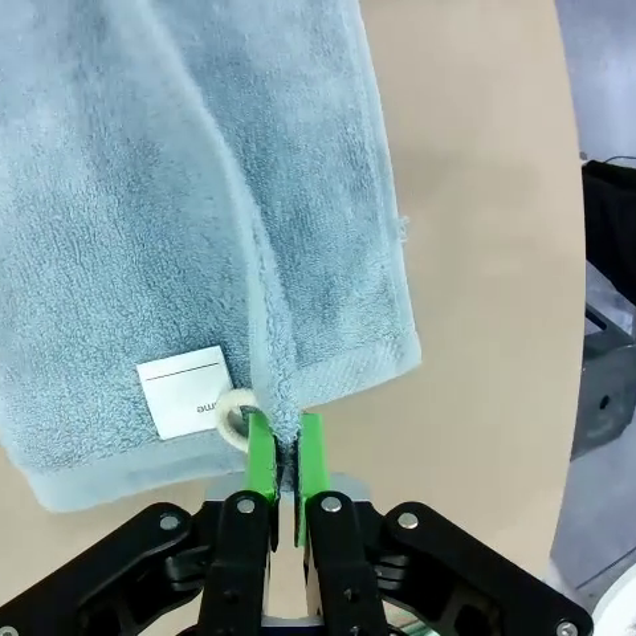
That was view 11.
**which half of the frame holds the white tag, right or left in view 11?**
Left.

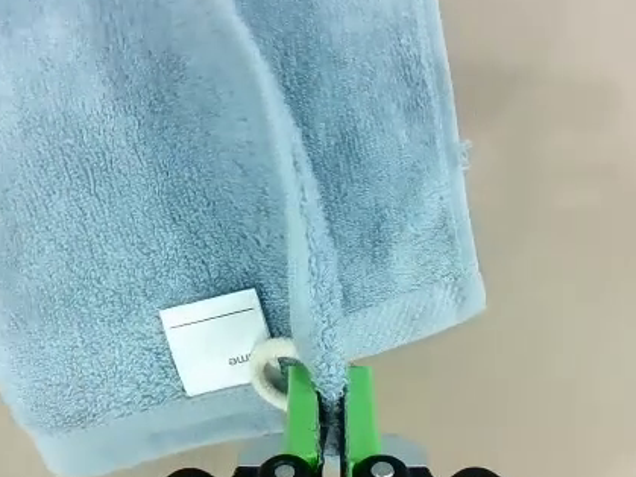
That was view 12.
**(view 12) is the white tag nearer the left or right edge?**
Left.

